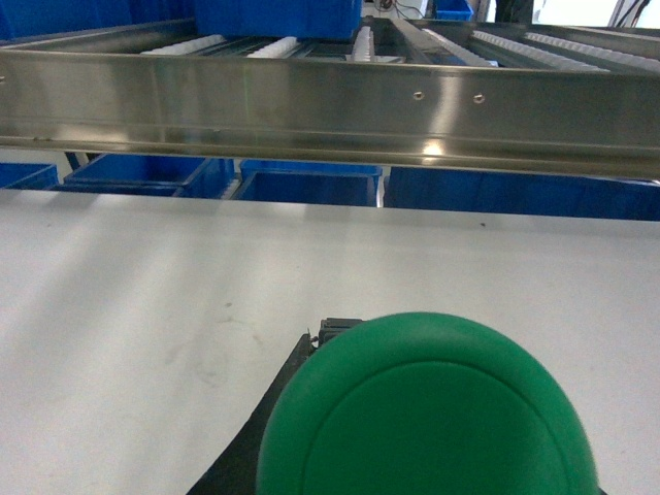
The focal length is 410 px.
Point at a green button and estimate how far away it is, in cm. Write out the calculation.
Pixel: (428, 414)
Edges: (275, 403), (570, 403)
Span in the image = 570 - 275 = 295 px
Actual span ≈ 5.0 cm
Depth = focal length · actual span / span in the image = 410 · 5.0 / 295 = 6.9 cm
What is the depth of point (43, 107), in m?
0.413
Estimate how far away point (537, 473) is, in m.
0.061
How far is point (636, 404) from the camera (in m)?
0.320
